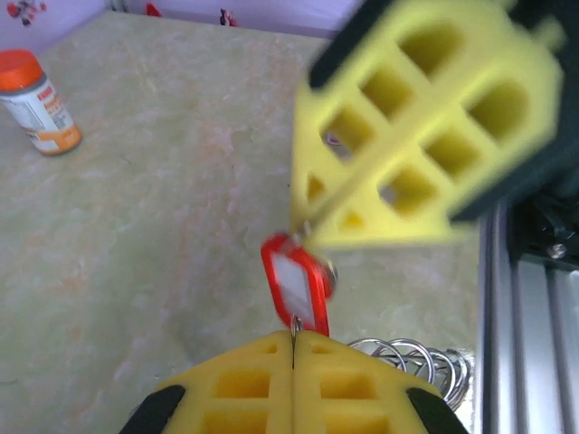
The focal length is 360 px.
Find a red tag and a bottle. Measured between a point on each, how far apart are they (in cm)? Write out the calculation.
Red tag: at (300, 279), depth ≈ 10.2 cm
Bottle: at (29, 95), depth ≈ 37.1 cm
Offset across the image ≈ 31.4 cm
Depth offset = 37.1 - 10.2 = 26.9 cm
Total distance = √(offset across the image² + depth offset²) = √(31.4² + 26.9²) = 41.3 cm
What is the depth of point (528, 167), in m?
0.070
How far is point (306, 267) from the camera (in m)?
0.097
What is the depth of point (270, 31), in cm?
68.4
